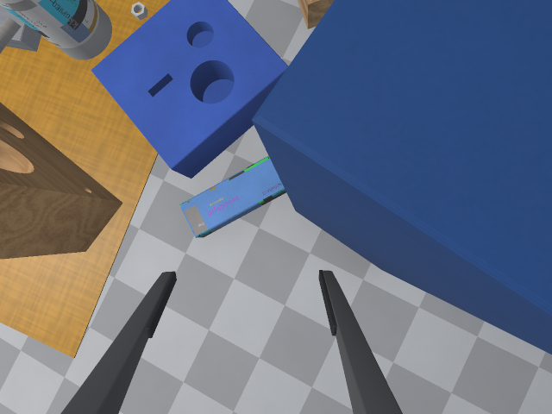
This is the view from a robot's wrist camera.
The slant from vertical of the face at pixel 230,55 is 90°.
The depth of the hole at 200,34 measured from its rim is 1cm.
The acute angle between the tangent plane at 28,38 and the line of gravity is 0°.
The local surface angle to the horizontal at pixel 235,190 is 0°.
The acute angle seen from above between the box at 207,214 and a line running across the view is 28°.
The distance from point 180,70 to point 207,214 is 9cm.
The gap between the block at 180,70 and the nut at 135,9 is 3cm.
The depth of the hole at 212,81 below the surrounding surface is 2cm.
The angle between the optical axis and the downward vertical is 7°.
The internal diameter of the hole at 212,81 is 3cm.
